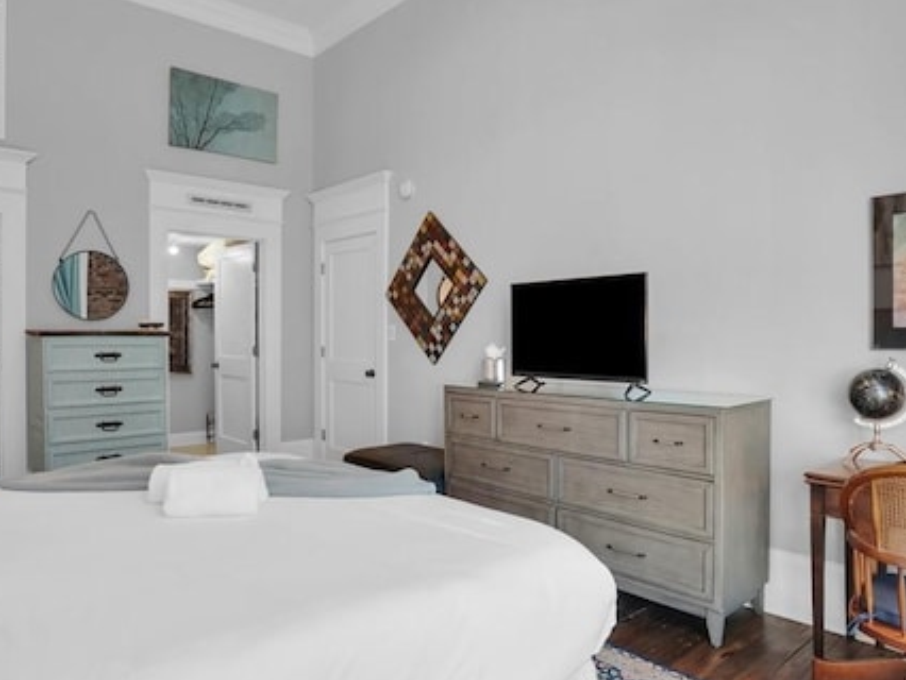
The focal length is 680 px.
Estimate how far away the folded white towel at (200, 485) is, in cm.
195.0
